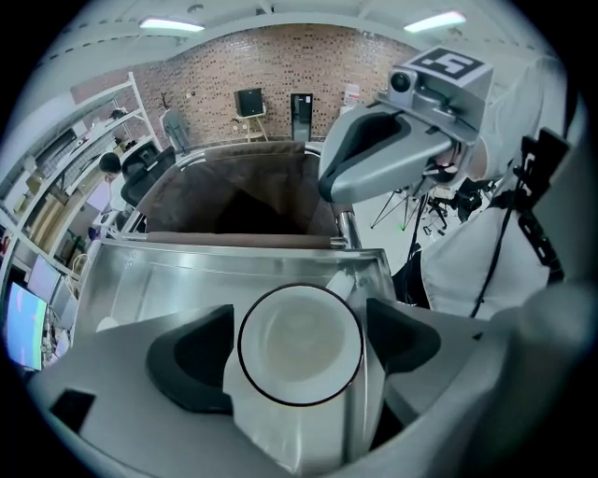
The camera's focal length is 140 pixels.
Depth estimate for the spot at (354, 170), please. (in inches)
3.2 in
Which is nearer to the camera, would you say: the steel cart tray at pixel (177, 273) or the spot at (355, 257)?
the spot at (355, 257)
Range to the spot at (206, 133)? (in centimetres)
239.3 cm
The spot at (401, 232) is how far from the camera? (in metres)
1.447 m
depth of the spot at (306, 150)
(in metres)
0.314 m
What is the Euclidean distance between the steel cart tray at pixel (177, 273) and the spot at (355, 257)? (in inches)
9.9 in
